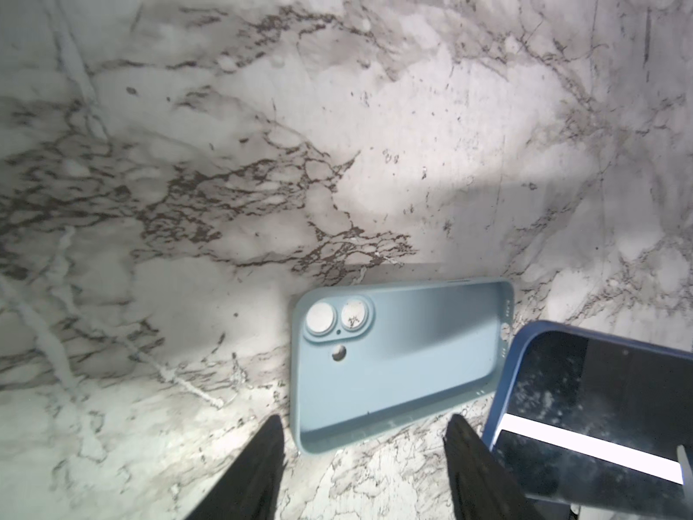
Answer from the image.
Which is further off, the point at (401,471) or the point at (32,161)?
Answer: the point at (401,471)
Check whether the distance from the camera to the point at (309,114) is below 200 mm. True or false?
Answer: true
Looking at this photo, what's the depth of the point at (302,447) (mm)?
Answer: about 134 mm
